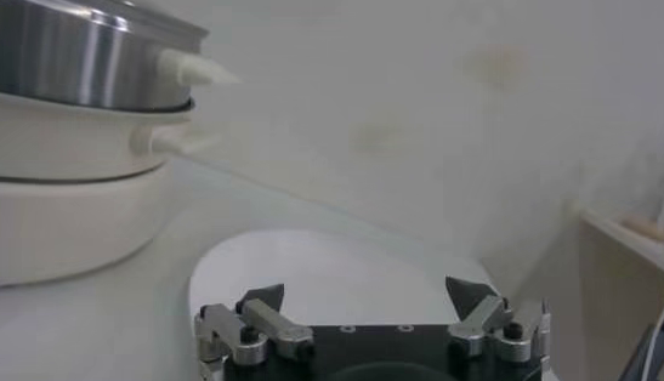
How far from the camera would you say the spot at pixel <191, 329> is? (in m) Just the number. 0.328
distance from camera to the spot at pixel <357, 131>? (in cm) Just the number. 70.0
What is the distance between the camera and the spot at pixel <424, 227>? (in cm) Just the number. 73.7
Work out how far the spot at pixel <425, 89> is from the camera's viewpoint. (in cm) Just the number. 67.9
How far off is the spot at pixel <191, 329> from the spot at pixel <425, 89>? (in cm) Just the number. 53.0
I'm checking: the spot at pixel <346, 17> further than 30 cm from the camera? yes
